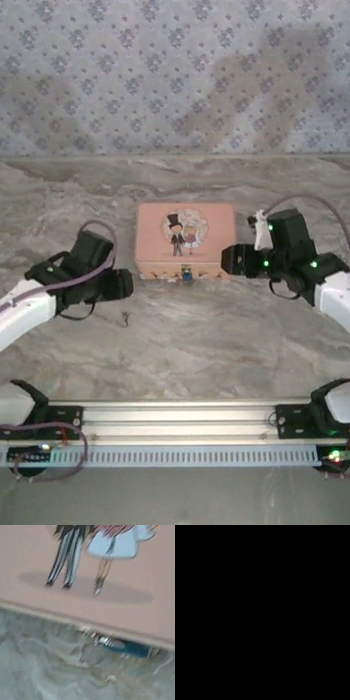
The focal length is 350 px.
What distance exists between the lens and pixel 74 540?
223mm

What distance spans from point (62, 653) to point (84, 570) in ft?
0.42

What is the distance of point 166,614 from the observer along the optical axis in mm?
173

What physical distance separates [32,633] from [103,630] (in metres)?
0.17

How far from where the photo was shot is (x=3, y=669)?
1.184 ft

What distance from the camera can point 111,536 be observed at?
206 mm

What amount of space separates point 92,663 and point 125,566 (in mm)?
125

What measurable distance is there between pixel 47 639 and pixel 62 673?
37 millimetres

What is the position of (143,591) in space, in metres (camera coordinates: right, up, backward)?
(0.030, 0.011, -0.184)

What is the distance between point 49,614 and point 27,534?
6.5cm

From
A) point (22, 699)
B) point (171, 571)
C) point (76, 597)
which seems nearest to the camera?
point (171, 571)

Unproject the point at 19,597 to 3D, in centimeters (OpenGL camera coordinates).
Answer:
(-4.4, 1.0, -24.1)

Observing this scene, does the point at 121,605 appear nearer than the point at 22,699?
Yes

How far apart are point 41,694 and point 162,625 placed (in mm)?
183

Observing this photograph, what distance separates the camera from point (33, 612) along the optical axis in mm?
232

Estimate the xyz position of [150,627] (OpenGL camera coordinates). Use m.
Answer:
(0.032, -0.008, -0.177)

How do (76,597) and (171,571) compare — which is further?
(76,597)

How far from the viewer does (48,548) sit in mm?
235

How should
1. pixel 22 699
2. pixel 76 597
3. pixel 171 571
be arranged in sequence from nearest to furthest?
1. pixel 171 571
2. pixel 76 597
3. pixel 22 699

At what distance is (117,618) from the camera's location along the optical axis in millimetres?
191

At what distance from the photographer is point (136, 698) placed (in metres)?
0.27

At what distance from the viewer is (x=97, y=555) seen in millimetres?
208
